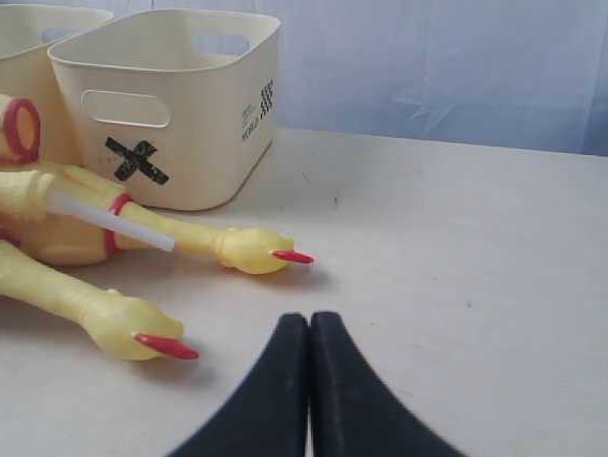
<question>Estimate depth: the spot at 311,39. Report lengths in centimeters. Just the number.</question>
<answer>74.2</answer>
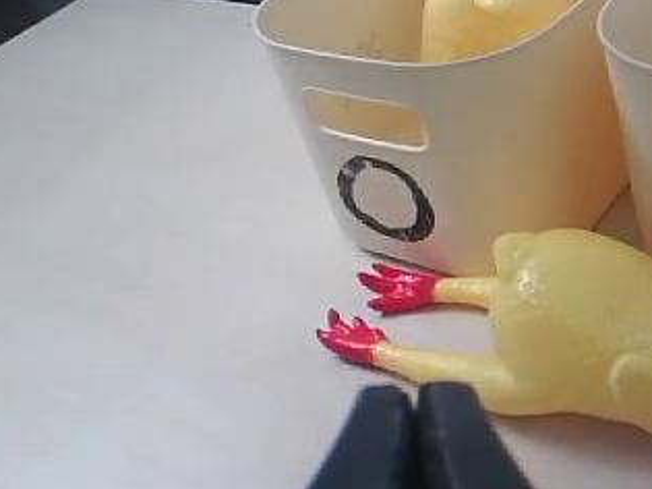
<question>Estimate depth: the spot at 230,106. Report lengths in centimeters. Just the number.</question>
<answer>77.8</answer>
